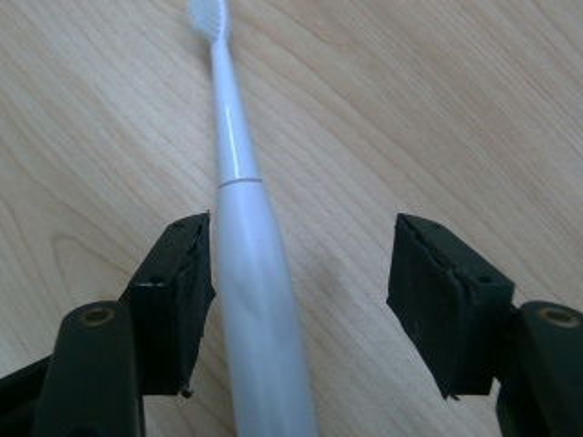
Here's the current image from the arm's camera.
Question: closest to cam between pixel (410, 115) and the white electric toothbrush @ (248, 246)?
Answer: the white electric toothbrush @ (248, 246)

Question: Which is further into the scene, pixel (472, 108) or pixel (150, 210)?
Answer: pixel (472, 108)

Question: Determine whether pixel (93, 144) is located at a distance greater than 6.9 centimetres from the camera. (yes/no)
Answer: yes

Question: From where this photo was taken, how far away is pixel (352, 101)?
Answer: 16.3 centimetres

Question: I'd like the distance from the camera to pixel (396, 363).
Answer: 14.5 centimetres

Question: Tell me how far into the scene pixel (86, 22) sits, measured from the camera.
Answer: 15.7 centimetres

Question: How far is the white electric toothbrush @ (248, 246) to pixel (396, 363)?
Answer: 7.0 centimetres

